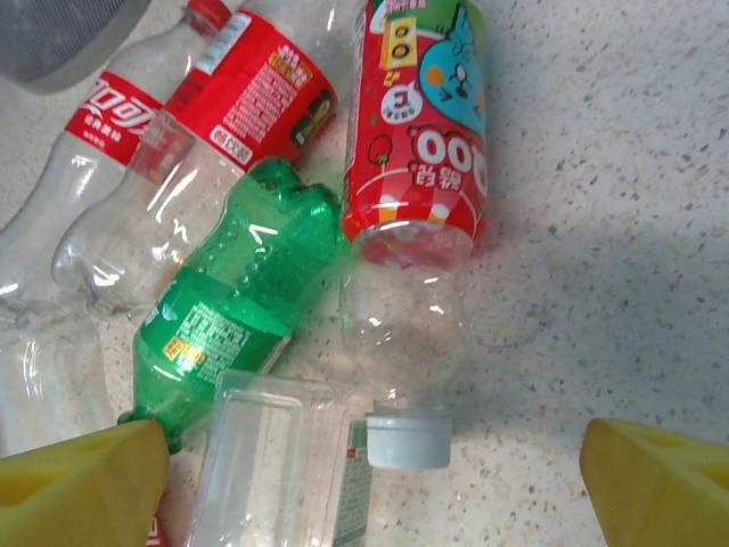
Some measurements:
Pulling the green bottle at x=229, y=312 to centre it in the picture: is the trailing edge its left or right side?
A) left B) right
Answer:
A
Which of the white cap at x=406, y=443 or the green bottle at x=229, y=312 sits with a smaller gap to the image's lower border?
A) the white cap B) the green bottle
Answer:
A
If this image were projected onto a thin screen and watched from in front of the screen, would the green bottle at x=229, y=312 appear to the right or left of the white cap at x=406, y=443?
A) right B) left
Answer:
B
